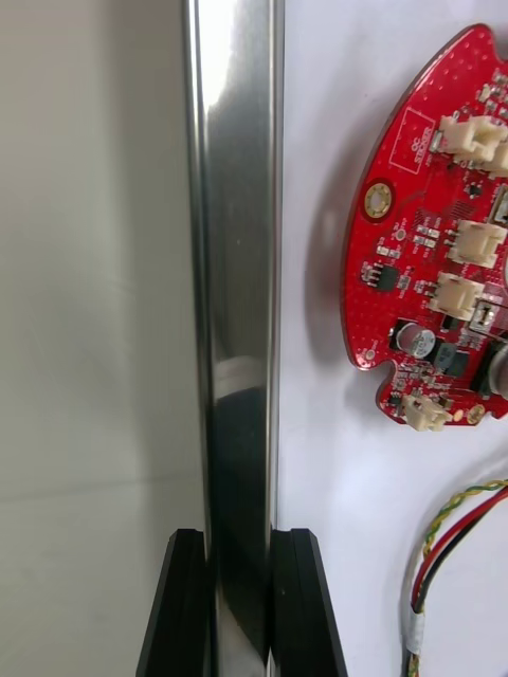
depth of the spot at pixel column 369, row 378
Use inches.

Estimated at 4.9in.

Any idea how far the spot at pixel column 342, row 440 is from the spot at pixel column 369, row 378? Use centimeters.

2.2cm or so.

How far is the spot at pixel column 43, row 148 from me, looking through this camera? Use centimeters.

It's about 8.8cm away.

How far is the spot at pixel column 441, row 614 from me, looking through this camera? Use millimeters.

The depth is 169mm.

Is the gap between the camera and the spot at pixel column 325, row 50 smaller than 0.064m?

No

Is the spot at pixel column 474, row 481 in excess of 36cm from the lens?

No

